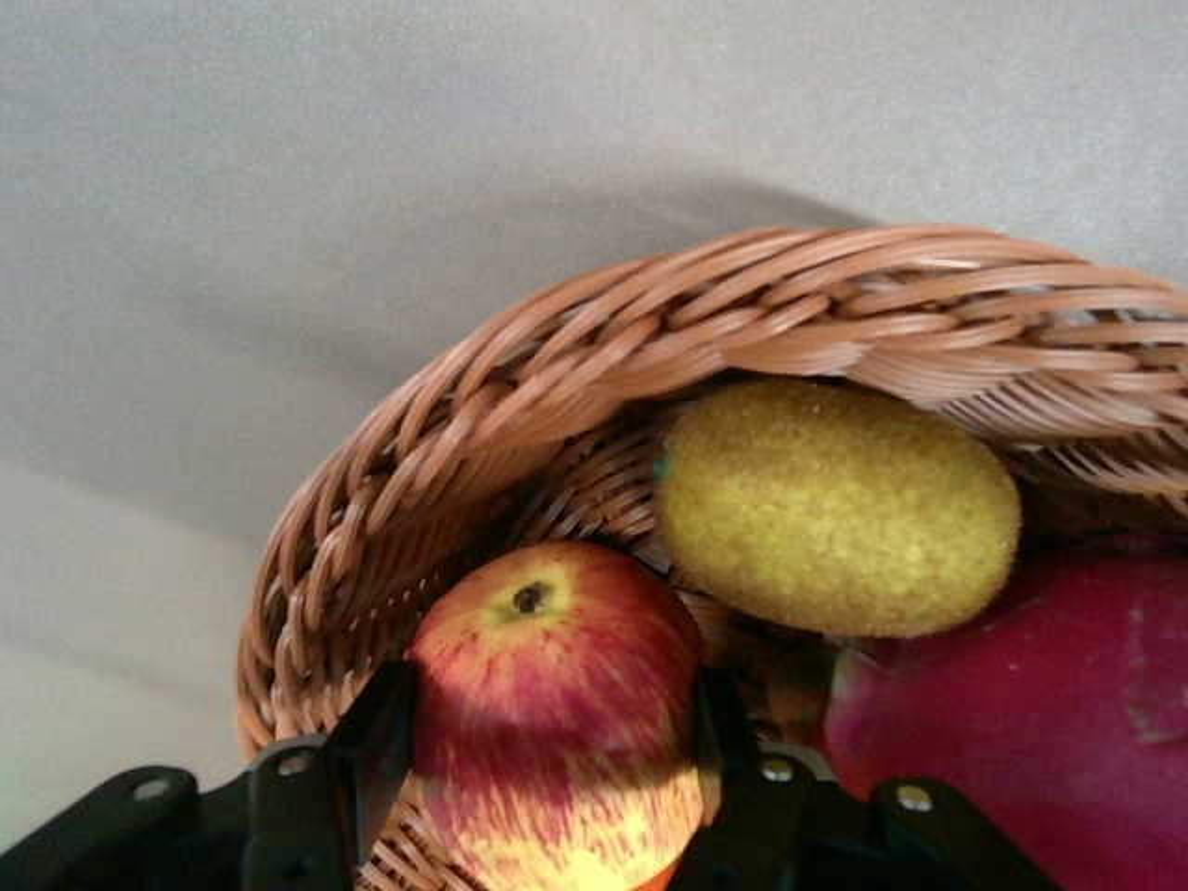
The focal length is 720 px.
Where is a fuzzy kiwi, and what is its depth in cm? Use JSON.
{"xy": [838, 503], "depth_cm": 11.5}
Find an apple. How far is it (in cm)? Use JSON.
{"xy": [548, 706], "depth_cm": 13.5}
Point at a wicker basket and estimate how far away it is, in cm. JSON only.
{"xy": [463, 409], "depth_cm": 11.9}
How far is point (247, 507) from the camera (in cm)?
20.4
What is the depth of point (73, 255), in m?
0.180
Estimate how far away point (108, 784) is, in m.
0.105
